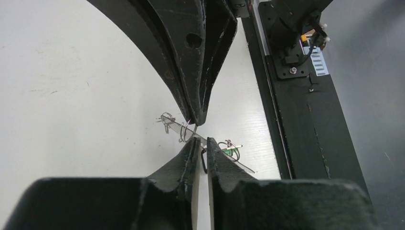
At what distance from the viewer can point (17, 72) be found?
424mm

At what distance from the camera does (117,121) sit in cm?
40.1

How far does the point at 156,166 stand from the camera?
0.381 metres

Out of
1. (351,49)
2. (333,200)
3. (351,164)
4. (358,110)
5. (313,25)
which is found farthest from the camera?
(351,49)

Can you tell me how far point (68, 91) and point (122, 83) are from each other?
108 mm

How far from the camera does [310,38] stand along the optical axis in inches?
17.94

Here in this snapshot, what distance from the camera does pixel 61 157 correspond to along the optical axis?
38.1 cm

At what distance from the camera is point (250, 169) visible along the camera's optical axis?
38.3cm

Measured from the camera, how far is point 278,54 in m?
0.439

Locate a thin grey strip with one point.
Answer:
[178,126]

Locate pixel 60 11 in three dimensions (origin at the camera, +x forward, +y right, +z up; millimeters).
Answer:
(464, -328, 237)

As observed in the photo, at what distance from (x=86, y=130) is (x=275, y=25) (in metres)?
0.427

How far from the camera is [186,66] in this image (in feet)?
0.384

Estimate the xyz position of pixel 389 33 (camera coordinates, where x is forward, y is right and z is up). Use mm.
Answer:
(474, 426, 191)

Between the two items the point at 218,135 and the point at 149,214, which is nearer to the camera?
the point at 149,214

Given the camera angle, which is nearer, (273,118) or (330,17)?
(273,118)

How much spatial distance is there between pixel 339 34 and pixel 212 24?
1.544 feet

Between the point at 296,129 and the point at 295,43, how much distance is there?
7.10 inches
